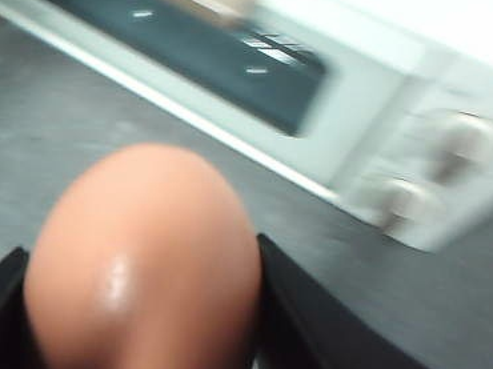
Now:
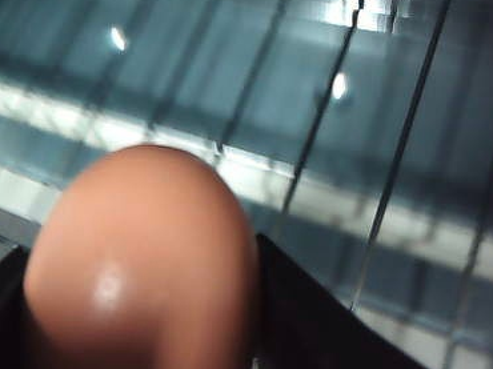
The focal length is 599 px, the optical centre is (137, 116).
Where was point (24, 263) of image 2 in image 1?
on the gripper
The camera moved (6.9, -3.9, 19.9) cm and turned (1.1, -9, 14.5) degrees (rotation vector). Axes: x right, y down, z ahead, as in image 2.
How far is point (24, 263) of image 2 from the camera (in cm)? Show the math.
Same point in image 1: it moves with the camera, so can't triangulate
Depth ~ 10.9 cm
